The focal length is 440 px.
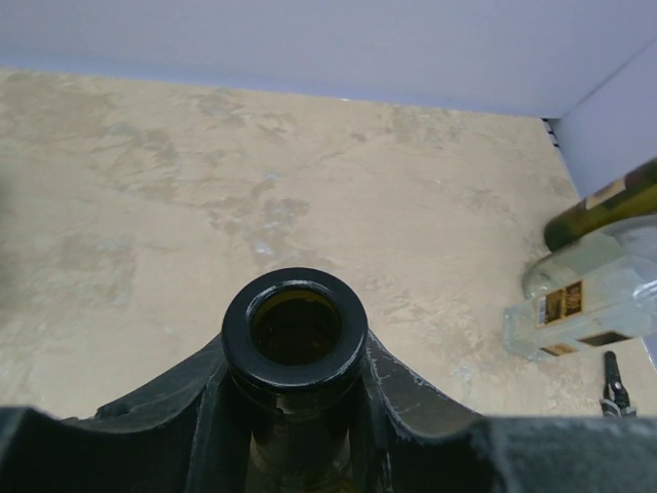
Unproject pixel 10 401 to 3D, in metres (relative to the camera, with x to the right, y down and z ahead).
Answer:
(-0.274, 0.133, 0.376)

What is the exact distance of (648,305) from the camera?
0.420 m

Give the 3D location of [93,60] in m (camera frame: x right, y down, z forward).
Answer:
(-0.283, -0.224, 0.528)

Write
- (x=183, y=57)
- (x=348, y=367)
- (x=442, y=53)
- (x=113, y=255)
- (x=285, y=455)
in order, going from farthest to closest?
(x=442, y=53) → (x=183, y=57) → (x=113, y=255) → (x=285, y=455) → (x=348, y=367)

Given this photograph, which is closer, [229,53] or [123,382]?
[123,382]

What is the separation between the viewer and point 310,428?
0.101 metres

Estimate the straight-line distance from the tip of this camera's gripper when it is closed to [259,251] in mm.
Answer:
376

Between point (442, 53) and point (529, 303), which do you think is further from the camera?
point (442, 53)

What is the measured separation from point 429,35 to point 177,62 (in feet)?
1.109

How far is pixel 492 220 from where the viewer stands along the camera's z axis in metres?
0.672

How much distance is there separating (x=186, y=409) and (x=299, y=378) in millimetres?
22

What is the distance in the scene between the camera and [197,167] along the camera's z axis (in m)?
0.533

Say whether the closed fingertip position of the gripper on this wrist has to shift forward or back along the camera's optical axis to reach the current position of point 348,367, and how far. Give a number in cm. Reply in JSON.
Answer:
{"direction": "back", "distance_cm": 5.7}

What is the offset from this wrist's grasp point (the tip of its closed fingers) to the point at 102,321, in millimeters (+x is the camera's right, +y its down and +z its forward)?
(-212, 48, 279)

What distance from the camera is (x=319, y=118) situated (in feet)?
2.082

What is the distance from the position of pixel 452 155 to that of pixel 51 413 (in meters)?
0.613

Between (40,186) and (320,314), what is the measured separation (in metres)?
0.474

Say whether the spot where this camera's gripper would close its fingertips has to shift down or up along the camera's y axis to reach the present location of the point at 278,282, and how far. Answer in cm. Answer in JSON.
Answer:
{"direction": "up", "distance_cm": 1.7}

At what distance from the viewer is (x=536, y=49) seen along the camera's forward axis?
671 millimetres

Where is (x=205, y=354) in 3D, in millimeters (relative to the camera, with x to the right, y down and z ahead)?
(-28, 25, 101)

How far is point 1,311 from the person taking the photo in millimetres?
400

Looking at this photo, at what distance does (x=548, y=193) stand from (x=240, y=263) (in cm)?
54.1

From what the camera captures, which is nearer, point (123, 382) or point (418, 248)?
point (123, 382)

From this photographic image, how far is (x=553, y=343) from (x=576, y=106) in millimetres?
530

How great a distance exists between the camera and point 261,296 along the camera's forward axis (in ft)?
0.311

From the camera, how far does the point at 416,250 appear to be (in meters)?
0.596

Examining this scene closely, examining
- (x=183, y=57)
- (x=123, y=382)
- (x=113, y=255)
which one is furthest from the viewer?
(x=183, y=57)
